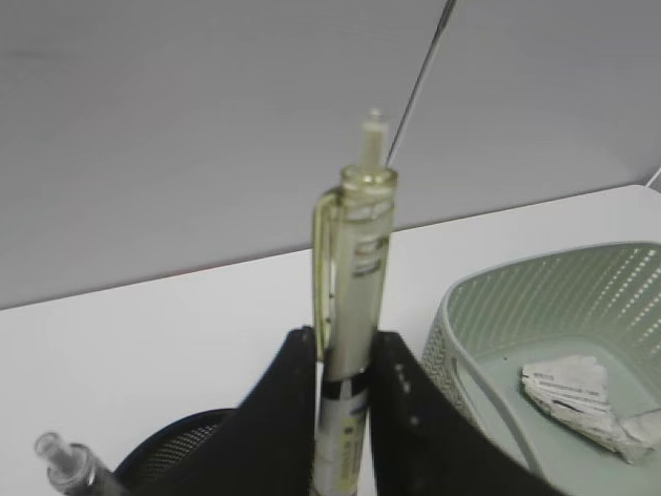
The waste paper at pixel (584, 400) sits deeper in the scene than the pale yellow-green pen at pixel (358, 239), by 23.9 cm.
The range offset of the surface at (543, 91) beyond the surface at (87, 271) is 9.7 cm.
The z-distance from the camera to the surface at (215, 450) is 7.4 cm.
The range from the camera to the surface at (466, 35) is 31.9 cm.
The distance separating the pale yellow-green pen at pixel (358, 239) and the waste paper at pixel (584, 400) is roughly 30.3 cm.
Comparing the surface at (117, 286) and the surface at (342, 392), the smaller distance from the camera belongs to the surface at (342, 392).
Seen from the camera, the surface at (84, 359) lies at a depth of 28.3 cm.
